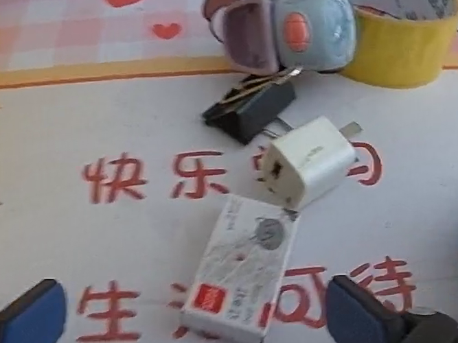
- Between the small white card box and the yellow tape roll, which is at greater depth?
A. the small white card box
B. the yellow tape roll
- B
- How wide is the small white card box, for grasping purposes?
A. 0.6 in
B. 1.2 in
C. 0.3 in
- B
- What distance separates the small white card box at [240, 272] from the yellow tape roll at [389, 25]?
A. 18.5 in
B. 10.2 in
C. 5.6 in
- C
